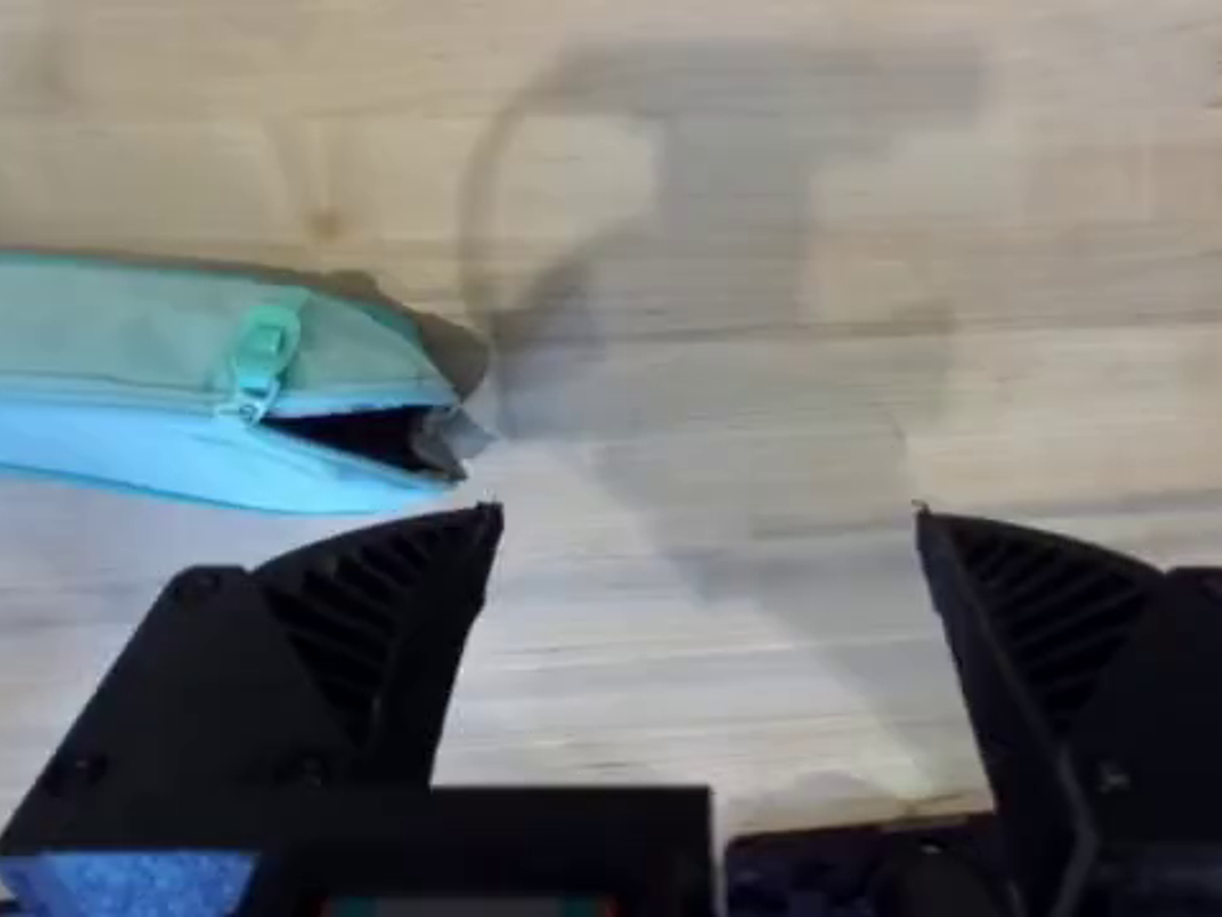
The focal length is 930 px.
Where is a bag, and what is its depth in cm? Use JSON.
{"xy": [215, 385], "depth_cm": 28.6}
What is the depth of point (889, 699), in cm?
44.9
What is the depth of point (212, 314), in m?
0.30
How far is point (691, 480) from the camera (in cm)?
40.8
